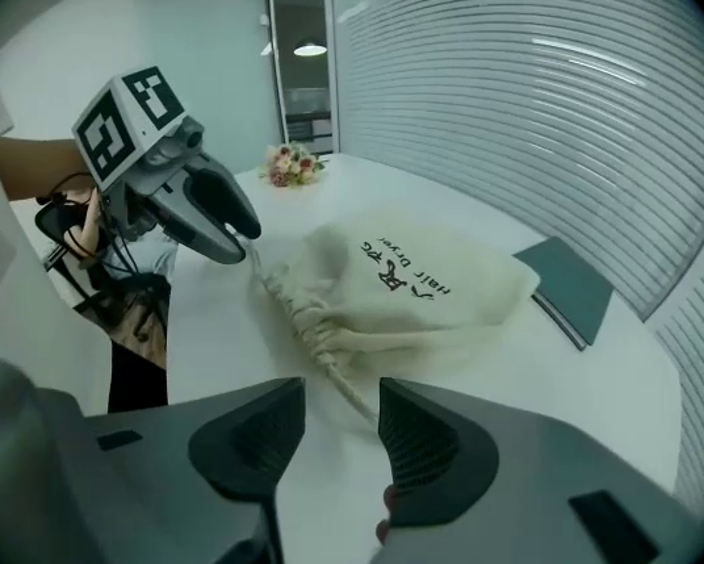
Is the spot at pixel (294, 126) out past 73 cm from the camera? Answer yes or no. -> yes
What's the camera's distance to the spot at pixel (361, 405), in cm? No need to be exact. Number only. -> 12
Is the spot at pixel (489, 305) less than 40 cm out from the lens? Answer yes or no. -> yes
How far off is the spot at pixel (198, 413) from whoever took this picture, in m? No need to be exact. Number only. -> 0.05
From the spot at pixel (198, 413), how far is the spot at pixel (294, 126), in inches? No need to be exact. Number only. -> 87
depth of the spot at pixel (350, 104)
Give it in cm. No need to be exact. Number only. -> 60
